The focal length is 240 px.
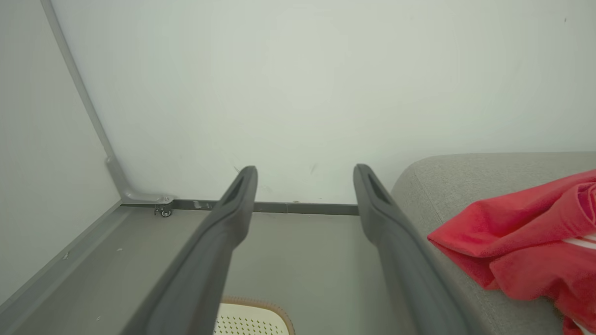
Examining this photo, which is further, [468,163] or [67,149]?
[67,149]

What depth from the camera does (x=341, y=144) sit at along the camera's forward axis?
0.802 metres

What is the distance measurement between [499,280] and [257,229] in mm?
766

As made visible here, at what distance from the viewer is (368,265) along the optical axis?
0.736 metres

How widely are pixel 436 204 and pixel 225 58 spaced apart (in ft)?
2.211

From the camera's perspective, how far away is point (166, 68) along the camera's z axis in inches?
30.41

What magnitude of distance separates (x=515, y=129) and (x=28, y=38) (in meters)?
1.461

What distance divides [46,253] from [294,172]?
2.728ft

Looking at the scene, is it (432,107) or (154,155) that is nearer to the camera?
(432,107)

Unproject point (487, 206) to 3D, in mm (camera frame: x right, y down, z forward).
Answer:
(255, 52, 323)

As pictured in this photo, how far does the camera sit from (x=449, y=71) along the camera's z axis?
649 millimetres

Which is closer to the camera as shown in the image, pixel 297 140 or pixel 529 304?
pixel 529 304

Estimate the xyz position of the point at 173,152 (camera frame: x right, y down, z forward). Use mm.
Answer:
(-478, -58, 916)

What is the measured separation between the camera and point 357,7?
0.613 meters

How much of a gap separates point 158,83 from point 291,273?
75.3 cm

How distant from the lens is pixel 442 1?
1.888 feet

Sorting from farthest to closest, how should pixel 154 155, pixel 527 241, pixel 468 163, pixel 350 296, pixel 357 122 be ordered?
1. pixel 154 155
2. pixel 357 122
3. pixel 350 296
4. pixel 468 163
5. pixel 527 241

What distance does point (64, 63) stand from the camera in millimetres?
794

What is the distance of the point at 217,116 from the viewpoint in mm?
822

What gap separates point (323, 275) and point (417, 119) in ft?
1.787

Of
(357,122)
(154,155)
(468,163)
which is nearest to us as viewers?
(468,163)

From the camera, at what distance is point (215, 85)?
30.47 inches

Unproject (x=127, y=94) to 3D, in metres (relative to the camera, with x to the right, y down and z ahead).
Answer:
(-0.597, -0.256, 0.836)
